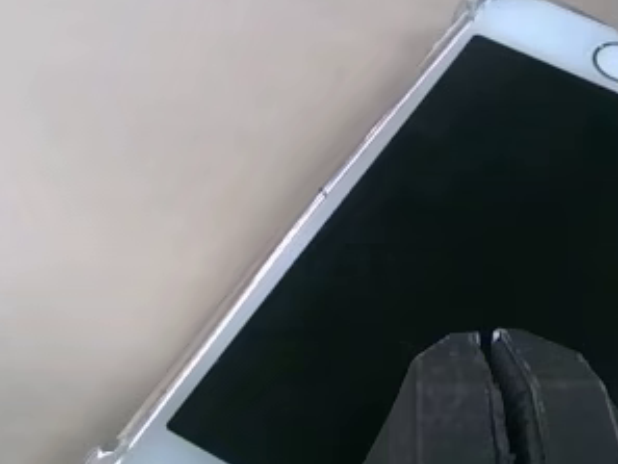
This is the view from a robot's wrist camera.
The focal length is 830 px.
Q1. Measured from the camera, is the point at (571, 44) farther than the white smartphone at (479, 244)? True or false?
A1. true

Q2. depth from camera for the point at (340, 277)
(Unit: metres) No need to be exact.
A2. about 0.11m

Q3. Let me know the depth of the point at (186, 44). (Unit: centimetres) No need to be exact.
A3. about 15cm

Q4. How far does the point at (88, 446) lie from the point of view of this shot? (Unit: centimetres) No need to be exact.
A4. about 10cm

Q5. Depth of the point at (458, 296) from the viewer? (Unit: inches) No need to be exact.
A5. about 4in

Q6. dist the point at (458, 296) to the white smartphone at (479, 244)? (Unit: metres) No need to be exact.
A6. about 0.01m

